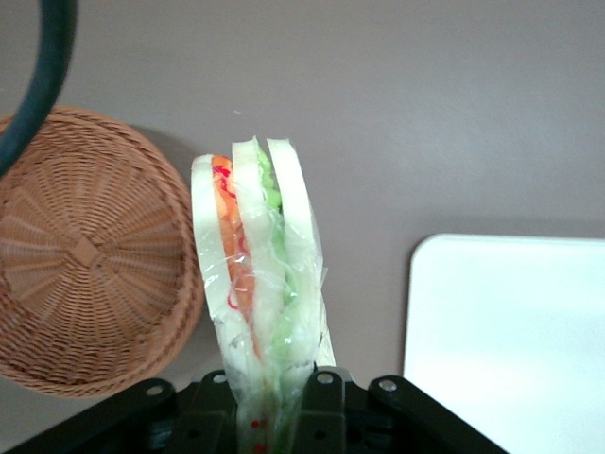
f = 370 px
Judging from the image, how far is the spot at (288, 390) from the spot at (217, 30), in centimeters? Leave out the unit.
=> 37.3
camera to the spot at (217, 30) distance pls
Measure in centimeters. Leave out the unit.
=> 37.7
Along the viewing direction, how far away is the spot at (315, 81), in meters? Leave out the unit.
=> 0.377
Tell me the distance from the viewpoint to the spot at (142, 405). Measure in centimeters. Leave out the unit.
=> 10.4
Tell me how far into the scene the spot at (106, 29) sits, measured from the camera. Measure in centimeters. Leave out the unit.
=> 38.5
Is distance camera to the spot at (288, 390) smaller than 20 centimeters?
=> Yes.
